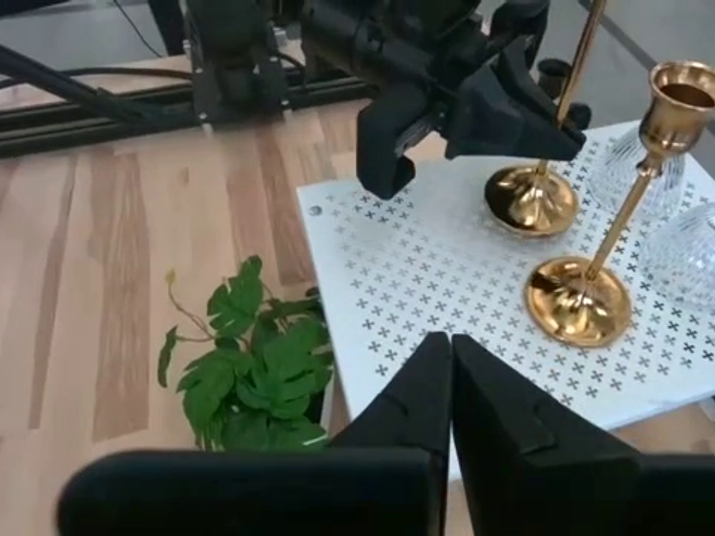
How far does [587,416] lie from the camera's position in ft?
0.84

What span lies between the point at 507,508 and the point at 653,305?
28.8cm

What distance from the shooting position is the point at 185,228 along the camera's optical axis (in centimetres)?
56.3

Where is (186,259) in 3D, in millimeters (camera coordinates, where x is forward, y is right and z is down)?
(537, -181, -9)

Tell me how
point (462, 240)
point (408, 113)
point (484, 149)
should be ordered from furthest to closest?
point (462, 240), point (484, 149), point (408, 113)

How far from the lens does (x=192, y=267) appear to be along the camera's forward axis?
0.53 m

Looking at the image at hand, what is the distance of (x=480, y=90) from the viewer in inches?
10.57

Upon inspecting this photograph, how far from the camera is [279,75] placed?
671mm

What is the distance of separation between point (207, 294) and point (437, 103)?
0.33 metres

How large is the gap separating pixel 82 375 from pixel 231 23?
1.343 ft

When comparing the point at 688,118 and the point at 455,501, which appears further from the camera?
the point at 455,501

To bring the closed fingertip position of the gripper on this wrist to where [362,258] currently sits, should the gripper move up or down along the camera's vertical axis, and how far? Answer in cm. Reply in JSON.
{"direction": "up", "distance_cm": 2.6}

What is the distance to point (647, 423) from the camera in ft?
1.30

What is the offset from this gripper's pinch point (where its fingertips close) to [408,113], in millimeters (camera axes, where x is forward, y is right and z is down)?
(161, 8, -105)

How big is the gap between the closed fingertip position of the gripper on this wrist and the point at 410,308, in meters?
0.20

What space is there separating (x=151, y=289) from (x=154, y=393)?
0.12 meters

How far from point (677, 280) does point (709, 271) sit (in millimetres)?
19

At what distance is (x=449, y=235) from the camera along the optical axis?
1.105ft

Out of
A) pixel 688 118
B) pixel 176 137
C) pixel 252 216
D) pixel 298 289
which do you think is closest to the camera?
pixel 688 118

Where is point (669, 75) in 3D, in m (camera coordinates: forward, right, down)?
(0.182, 0.125, -0.078)

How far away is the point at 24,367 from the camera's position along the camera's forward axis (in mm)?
474

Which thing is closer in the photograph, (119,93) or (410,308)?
(410,308)

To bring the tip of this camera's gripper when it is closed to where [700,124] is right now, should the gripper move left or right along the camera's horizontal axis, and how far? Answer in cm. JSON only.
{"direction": "right", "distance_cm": 11.3}

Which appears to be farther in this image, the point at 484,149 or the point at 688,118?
the point at 484,149

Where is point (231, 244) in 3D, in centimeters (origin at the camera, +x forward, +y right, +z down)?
(54.4, -13.6, -2.5)

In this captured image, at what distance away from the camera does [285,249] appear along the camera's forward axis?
536 mm

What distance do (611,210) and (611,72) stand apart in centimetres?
221.2
